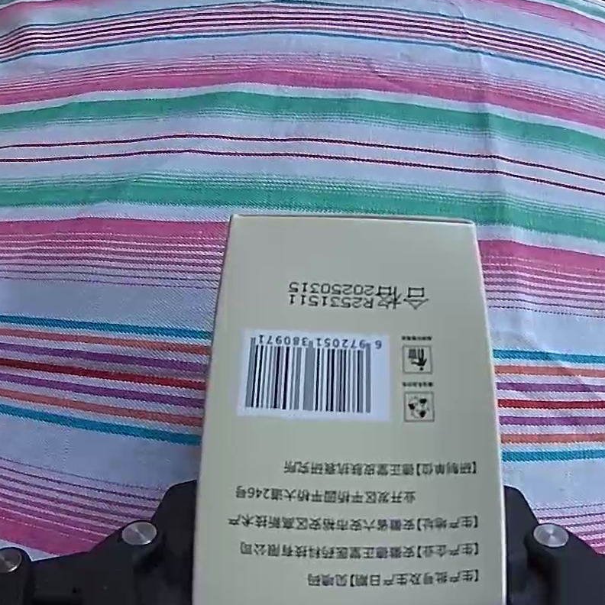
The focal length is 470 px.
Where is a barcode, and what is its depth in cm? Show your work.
Pixel: (296, 373)
Edge pixels: (243, 372), (387, 378)
Span in pixels = sqrt((387 - 243)^2 + (378 - 372)^2) = 144 px
Real span: about 2.5 cm
Distance = focal length * real span / span in pixels = 470 * 2.5 / 144 = 8.2 cm
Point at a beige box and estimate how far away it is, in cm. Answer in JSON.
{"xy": [351, 580], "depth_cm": 6.5}
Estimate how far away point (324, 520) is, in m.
0.069
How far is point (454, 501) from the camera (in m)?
0.071
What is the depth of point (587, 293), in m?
0.145
